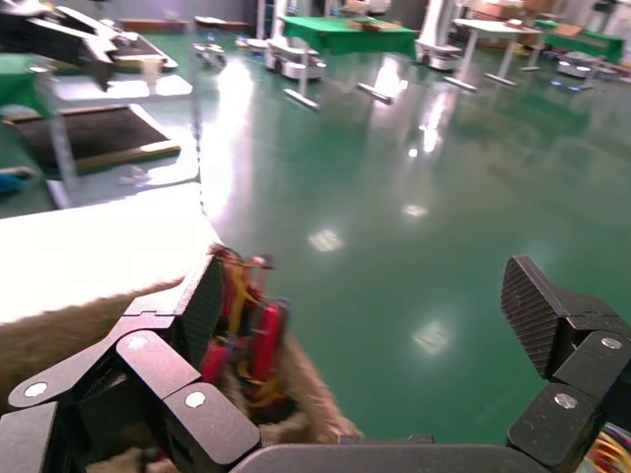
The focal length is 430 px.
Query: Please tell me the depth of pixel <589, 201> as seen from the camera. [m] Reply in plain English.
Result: Roughly 2.76 metres.
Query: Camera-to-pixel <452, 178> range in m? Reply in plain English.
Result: I'd estimate 2.83 metres.
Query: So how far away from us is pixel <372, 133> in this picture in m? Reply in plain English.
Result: The camera is 3.32 metres from pixel <372, 133>.
